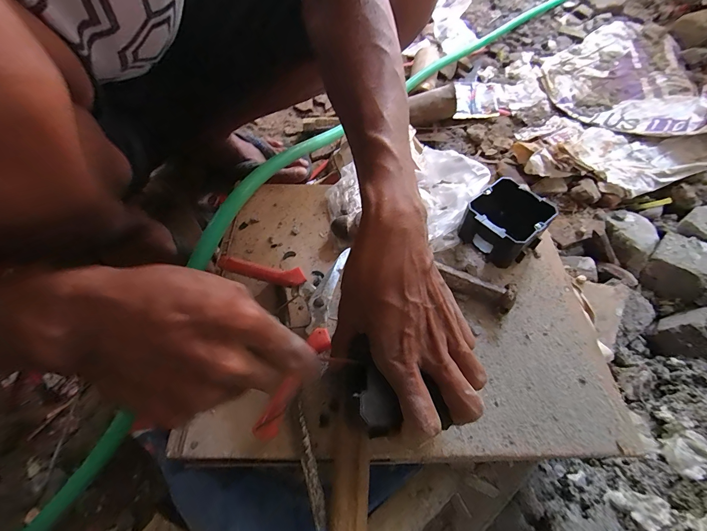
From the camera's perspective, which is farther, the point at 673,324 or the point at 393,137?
the point at 673,324

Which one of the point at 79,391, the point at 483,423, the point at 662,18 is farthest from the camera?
the point at 662,18

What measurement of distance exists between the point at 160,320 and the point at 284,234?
0.21 meters

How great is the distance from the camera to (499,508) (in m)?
0.31

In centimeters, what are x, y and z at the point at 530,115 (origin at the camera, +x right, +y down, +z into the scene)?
(36.6, -30.9, 67.1)

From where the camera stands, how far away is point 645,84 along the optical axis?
68.6cm

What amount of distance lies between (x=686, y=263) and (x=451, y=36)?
69.5 cm

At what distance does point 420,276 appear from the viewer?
21.5 centimetres

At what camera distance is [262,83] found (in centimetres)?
53.3

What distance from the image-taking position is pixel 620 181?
21.21 inches

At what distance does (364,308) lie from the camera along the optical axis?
21.8cm

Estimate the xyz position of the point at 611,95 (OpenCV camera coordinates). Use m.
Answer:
(0.544, -0.358, 0.684)

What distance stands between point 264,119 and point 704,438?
79.1 centimetres

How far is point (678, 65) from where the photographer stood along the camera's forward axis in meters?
0.72

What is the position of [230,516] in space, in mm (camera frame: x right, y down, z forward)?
(-103, 211, 273)

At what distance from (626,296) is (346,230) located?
39.6 centimetres

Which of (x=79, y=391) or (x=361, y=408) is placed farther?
(x=79, y=391)

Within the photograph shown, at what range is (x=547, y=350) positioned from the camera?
0.28 metres

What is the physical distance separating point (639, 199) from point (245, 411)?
691mm

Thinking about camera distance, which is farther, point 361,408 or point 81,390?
point 81,390

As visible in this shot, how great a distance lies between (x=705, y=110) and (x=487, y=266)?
1.869 feet

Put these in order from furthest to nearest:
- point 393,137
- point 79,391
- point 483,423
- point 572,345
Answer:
point 79,391
point 572,345
point 483,423
point 393,137

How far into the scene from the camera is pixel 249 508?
0.28 m
